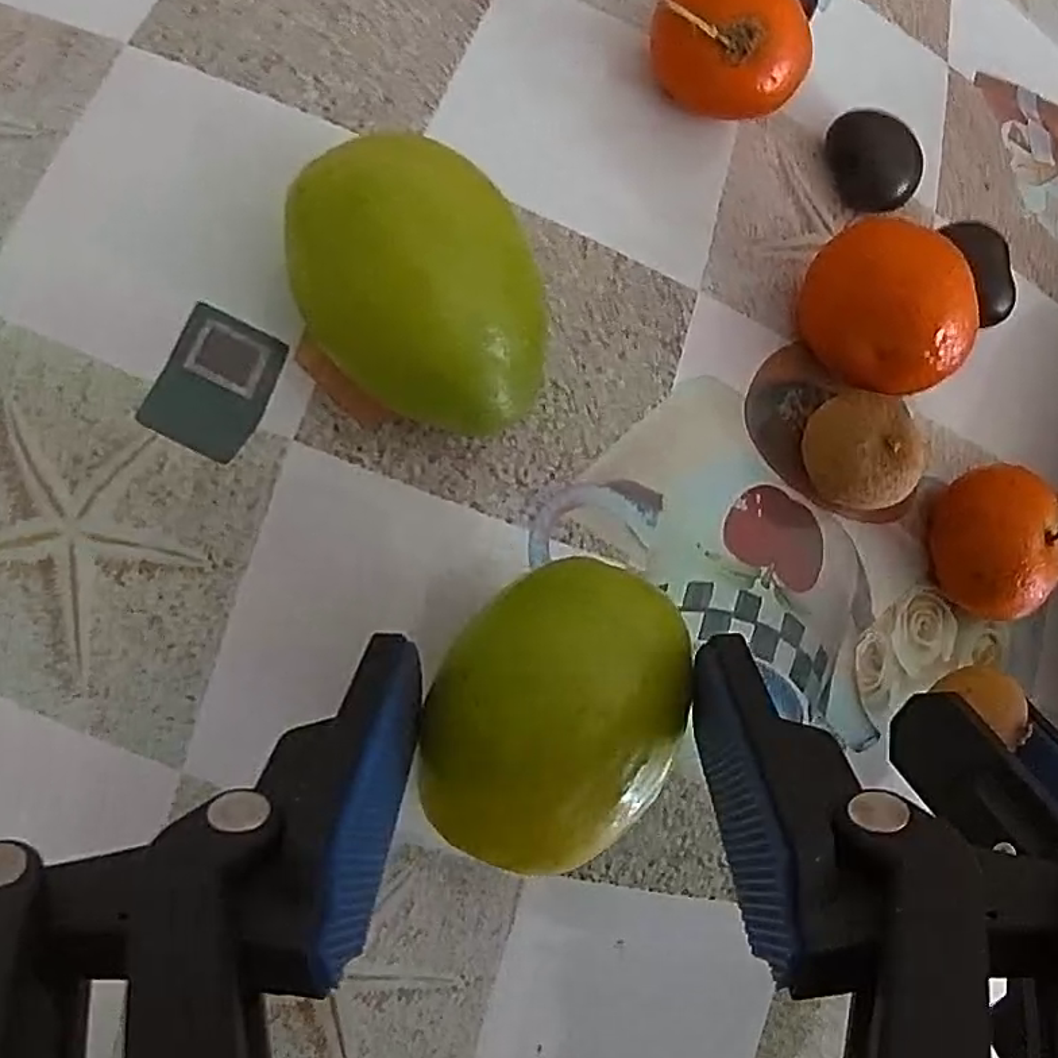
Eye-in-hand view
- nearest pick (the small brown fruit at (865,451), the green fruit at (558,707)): green fruit
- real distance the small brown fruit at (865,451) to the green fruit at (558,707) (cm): 8.9
